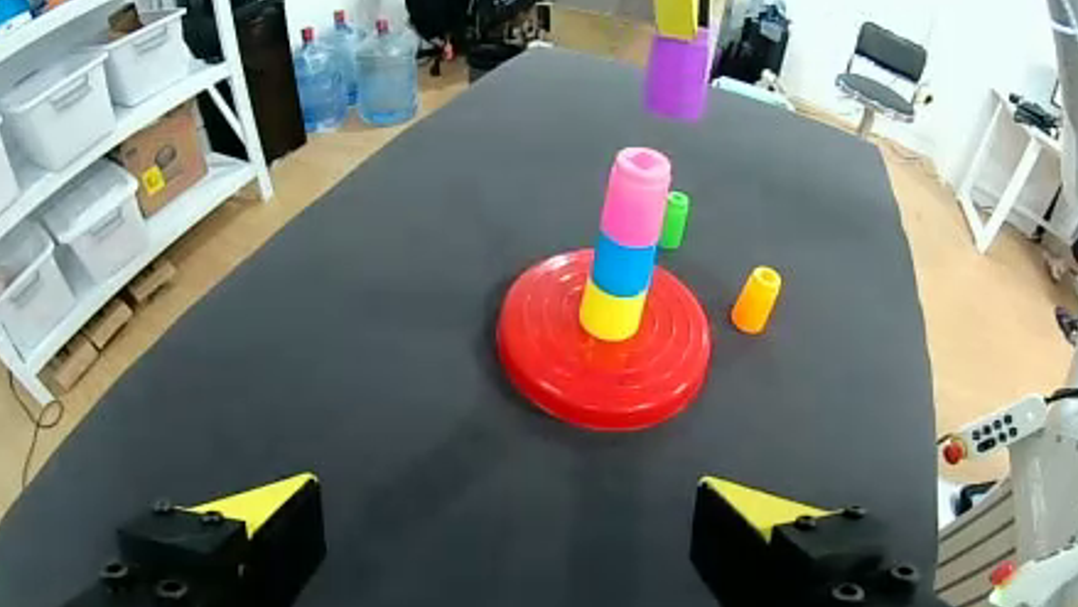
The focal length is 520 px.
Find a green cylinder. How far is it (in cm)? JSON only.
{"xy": [681, 212], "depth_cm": 47.6}
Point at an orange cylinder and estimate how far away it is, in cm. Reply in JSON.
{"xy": [757, 298], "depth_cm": 40.6}
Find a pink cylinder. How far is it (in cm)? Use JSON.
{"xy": [642, 173], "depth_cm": 29.5}
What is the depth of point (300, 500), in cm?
9.5
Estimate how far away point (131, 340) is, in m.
1.27
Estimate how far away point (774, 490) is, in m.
0.32
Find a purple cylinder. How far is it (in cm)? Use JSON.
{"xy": [681, 62], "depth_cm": 24.8}
